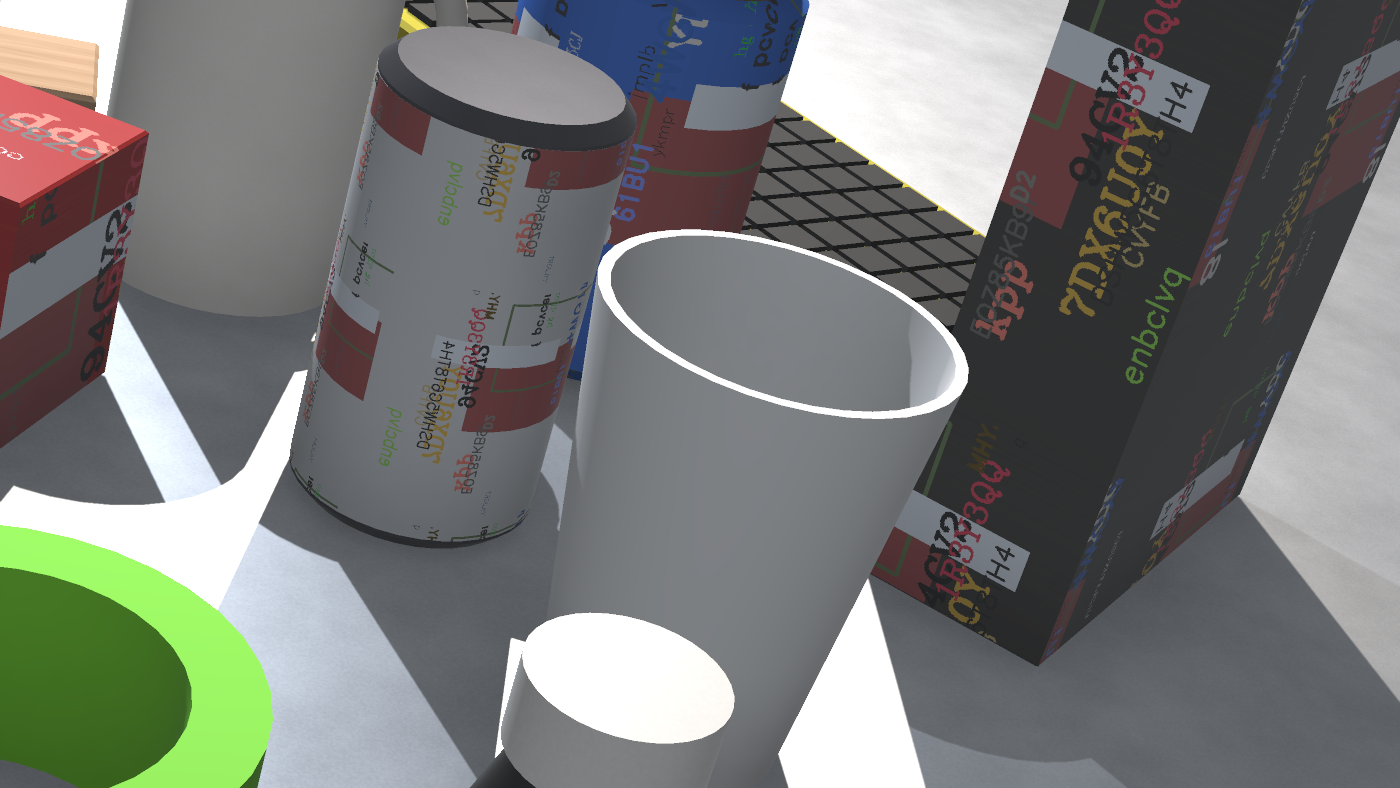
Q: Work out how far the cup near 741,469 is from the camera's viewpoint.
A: 536 mm
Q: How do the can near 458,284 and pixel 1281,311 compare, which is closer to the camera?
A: the can near 458,284
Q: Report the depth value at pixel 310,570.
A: 632 mm
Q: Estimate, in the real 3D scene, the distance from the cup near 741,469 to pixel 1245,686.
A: 234 mm
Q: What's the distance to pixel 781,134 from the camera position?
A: 948 mm
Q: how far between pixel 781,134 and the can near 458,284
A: 351 mm
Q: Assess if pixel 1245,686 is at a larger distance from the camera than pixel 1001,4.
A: no
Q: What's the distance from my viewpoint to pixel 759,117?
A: 737 mm
